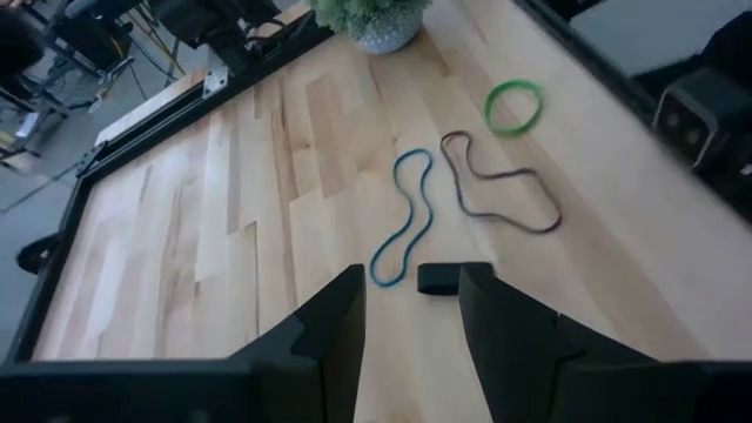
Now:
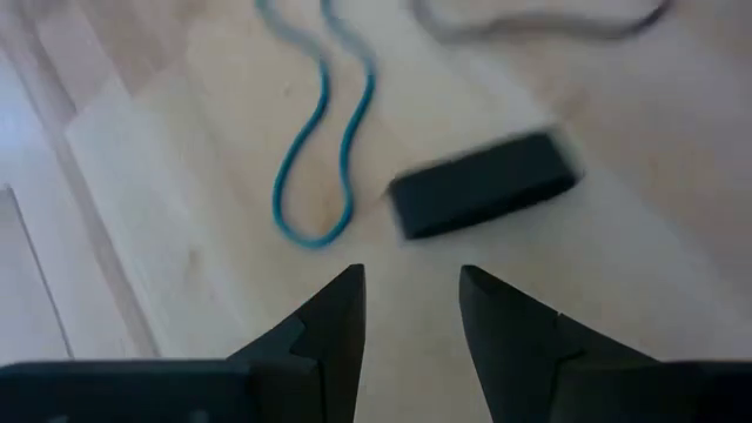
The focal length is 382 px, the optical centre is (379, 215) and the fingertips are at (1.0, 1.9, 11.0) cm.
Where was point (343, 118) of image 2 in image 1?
[413, 233]
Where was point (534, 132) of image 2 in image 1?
[485, 261]
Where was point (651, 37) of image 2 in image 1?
[546, 238]
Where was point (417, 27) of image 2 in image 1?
[457, 205]
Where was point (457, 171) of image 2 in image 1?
[447, 267]
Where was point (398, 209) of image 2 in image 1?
[418, 276]
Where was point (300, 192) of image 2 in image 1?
[384, 261]
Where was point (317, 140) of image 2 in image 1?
[399, 240]
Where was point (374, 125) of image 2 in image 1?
[425, 240]
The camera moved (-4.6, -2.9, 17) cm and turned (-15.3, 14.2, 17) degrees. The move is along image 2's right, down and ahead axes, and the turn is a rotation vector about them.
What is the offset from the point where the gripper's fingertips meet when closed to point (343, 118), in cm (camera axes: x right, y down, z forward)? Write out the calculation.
Match in image 1: (413, 233)
Lens distortion: small
Without the rotation = (413, 233) rotated by (15.3, -14.2, -17) degrees = (307, 134)
Shift in x = 307 - 343 = -36 px
Pixels from centre = 307 - 379 = -72 px
Depth = (focal length · move right - pixels from centre · move ahead) / shift = (382 · (-4.6) - (-72) · 17) / (-36) = (-1757.2 - (-1224)) / (-36) = -533.2 / (-36) = 14.8 cm
Right of the camera = (x - centre x) · depth / focal length = (343 - 379) · 14.8 / 382 = -1.4 cm
Down from the camera = (y - centre y) · depth / focal length = (118 - 215) · 14.8 / 382 = -3.8 cm
Offset = (right, down, depth) - fingertips = (-1.4, -3.8, 14.8) - (1.0, 1.9, 11.0) = (-2.4, -5.7, 3.8) cm
Would closing now pinch that exact spot? no
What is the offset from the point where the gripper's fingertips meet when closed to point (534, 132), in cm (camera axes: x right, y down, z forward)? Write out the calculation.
Match in image 1: (485, 261)
Lens distortion: small
Without the rotation = (485, 261) rotated by (15.3, -14.2, -17) degrees = (383, 141)
Shift in x = 383 - 534 = -151 px
Pixels from centre = 383 - 379 = 4 px
Depth = (focal length · move right - pixels from centre · move ahead) / shift = (382 · (-4.6) - 4 · 17) / (-151) = (-1757.2 - 68) / (-151) = -1825.2 / (-151) = 12.1 cm
Right of the camera = (x - centre x) · depth / focal length = (534 - 379) · 12.1 / 382 = 4.9 cm
Down from the camera = (y - centre y) · depth / focal length = (132 - 215) · 12.1 / 382 = -2.6 cm
Offset = (right, down, depth) - fingertips = (4.9, -2.6, 12.1) - (1.0, 1.9, 11.0) = (3.9, -4.5, 1.1) cm
Would closing now pinch that exact spot? no
